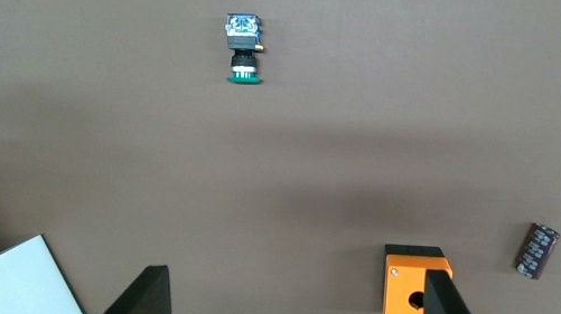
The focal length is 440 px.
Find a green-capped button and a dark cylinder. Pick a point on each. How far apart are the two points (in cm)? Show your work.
Green-capped button: at (242, 50), depth ~ 49.9 cm
Dark cylinder: at (536, 250), depth ~ 51.2 cm
Difference across the image ~ 42.0 cm
Depth difference = 51.2 - 49.9 = 1.3 cm
Distance = sqrt(difference across the image**2 + depth difference**2) = sqrt(42.0**2 + 1.3**2) = 42.0 cm
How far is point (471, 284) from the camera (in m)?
0.548
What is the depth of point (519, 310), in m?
0.550
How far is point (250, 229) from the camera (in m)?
0.554
